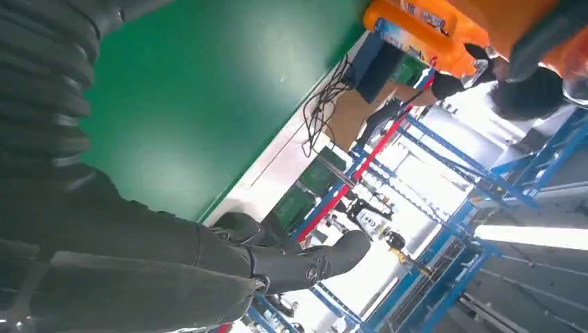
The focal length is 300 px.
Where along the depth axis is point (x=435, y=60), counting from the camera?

69.5 cm

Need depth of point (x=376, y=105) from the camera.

100.7 cm

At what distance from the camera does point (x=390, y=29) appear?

72.1 cm

